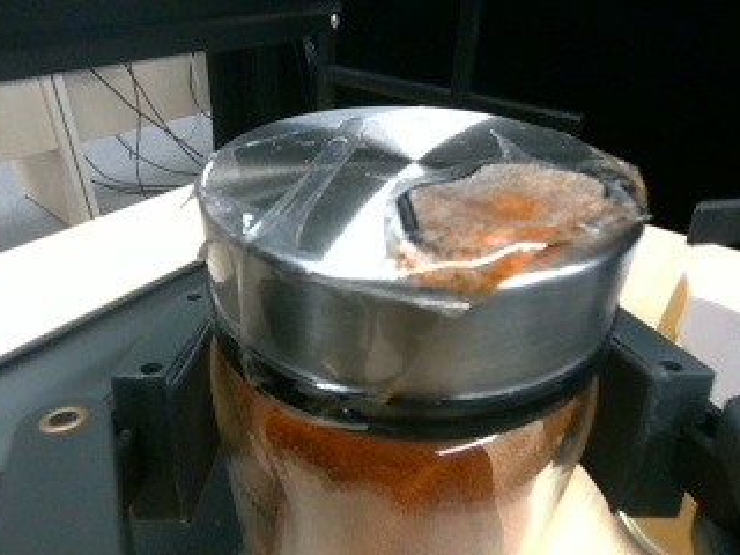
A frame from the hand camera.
Camera distance of the surface at (107, 156)?
Approximately 162.0 cm.

Compare the surface at (169, 468) with the surface at (572, 65): which one is closer to the camera?
The surface at (169, 468).

please estimate depth for the surface at (500, 181)
Approximately 7.2 cm.

Work out which of the surface at (112, 269) and the surface at (271, 206) is closer to the camera.
The surface at (271, 206).

If you measured straight from the surface at (112, 269) to the surface at (463, 530) with a ruler, what would you get?
Approximately 44.6 cm.

Estimate how far from the lens the surface at (463, 530) is.
Approximately 7.0 cm.

